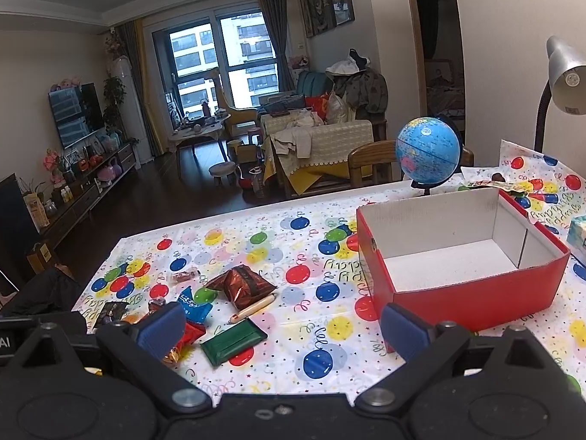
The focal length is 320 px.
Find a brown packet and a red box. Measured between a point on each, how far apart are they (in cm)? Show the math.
Brown packet: at (245, 287), depth ≈ 48.6 cm
Red box: at (467, 258), depth ≈ 49.8 cm
Gap in the image plane ≈ 38.3 cm
Depth gap = 49.8 - 48.6 = 1.2 cm
Distance = sqrt(gap in the image plane^2 + depth gap^2) = sqrt(38.3^2 + 1.2^2) = 38.3 cm
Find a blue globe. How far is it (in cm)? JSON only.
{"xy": [429, 150], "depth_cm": 54.6}
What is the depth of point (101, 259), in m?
2.166
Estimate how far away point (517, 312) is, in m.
0.349
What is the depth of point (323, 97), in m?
2.460
